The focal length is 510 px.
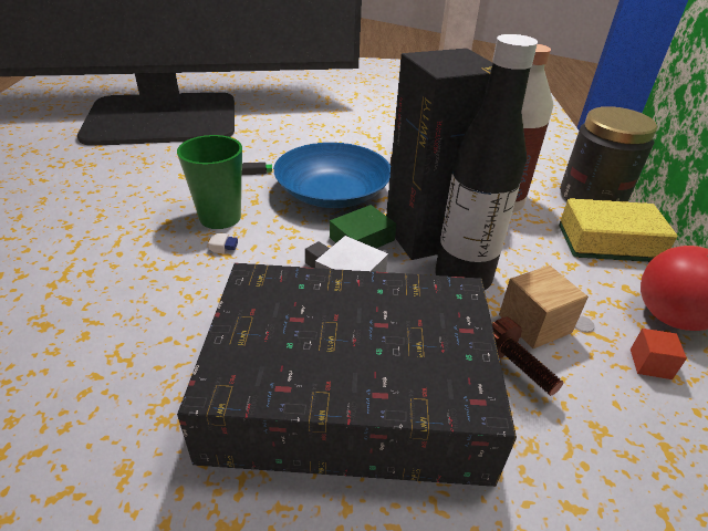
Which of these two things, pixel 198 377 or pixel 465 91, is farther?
pixel 465 91

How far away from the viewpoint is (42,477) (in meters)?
0.344

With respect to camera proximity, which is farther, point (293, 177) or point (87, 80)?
point (87, 80)

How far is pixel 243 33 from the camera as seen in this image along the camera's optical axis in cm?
73.5

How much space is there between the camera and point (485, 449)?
32.2cm

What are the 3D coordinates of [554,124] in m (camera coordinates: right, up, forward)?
(0.332, 0.233, 0.839)

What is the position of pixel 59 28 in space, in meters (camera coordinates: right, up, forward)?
(-0.400, 0.322, 0.689)

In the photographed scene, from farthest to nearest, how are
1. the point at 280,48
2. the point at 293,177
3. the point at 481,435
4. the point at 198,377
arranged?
1. the point at 280,48
2. the point at 293,177
3. the point at 198,377
4. the point at 481,435

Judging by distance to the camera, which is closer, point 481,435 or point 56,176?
point 481,435

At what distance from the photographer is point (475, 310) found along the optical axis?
1.305ft

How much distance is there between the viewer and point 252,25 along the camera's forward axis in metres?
0.731

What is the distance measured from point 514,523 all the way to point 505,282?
247 mm

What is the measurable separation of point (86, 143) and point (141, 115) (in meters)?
0.100

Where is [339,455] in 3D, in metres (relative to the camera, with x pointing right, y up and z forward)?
(-0.010, -0.125, 0.336)

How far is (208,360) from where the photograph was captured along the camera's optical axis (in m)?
0.349

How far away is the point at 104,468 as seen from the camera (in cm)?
35.1

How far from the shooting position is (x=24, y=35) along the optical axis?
0.687 m

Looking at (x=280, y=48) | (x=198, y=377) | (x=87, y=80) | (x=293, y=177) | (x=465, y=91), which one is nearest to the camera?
(x=198, y=377)

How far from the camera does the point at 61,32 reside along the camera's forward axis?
693mm

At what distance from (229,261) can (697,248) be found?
1.461ft

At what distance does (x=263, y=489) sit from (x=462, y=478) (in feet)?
0.444

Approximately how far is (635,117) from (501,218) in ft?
0.902

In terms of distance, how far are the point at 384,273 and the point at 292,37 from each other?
48.6 cm
